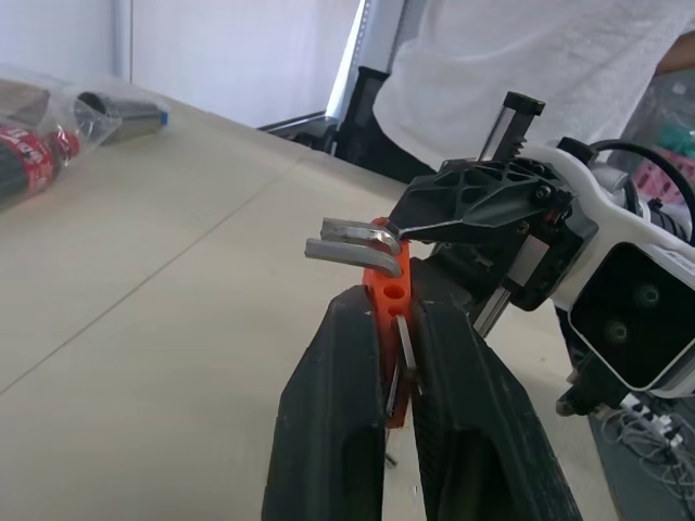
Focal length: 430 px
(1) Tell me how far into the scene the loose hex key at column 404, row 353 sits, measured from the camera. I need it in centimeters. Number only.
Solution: 7
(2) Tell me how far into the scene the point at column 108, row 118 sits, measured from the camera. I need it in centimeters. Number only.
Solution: 49
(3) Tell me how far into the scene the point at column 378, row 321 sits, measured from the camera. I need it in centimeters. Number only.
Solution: 8
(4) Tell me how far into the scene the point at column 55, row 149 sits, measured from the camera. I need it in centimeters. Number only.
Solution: 42
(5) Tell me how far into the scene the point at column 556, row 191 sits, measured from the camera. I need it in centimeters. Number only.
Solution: 14
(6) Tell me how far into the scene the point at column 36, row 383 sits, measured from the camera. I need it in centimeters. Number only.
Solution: 25
